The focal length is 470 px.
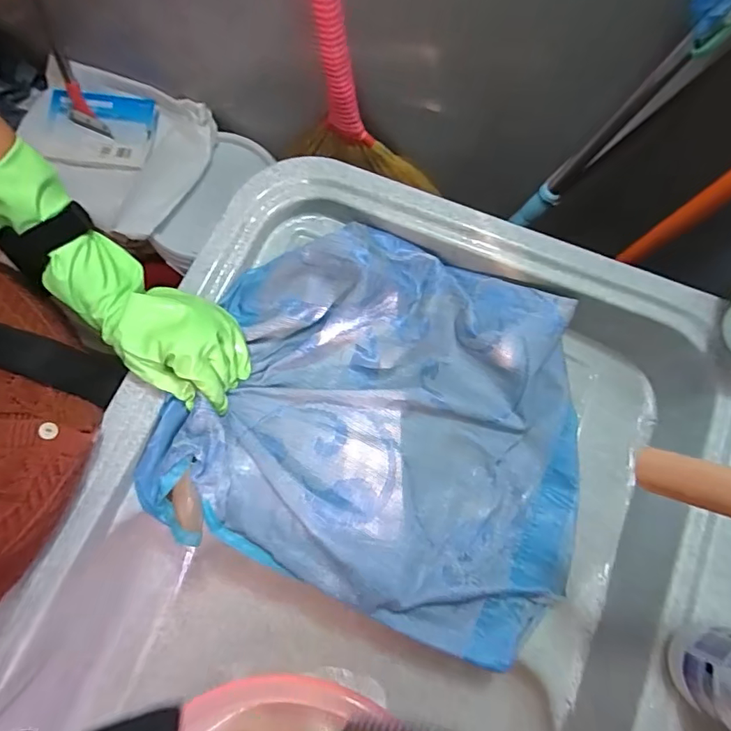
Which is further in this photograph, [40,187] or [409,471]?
[409,471]

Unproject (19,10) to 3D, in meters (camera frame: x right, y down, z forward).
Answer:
(-0.699, -0.717, 0.953)

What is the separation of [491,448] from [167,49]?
1050mm

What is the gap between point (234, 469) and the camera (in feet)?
1.461

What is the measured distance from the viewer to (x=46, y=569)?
38.5 cm

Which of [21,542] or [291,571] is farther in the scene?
[291,571]

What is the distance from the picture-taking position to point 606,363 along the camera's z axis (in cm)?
51.1

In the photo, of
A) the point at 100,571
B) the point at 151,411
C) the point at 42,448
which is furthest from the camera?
the point at 100,571

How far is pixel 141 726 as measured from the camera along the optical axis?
0.327 m

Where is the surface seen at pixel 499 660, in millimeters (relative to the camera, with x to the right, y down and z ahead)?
(122, 270, 433)

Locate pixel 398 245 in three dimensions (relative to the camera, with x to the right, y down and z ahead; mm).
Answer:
(34, -124, 485)

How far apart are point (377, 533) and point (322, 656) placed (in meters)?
0.211

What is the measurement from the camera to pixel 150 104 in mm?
1003

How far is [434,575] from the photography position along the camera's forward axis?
445 mm

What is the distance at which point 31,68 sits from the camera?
1.089 m

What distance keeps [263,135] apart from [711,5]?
843 mm

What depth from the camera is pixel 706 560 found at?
0.379 meters

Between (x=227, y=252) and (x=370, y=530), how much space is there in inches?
11.86

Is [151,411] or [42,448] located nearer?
[42,448]

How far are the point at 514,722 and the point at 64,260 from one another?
0.605 metres

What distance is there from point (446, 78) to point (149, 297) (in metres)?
0.536

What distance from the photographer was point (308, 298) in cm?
45.3

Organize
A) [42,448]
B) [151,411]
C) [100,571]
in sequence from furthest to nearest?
[100,571]
[151,411]
[42,448]
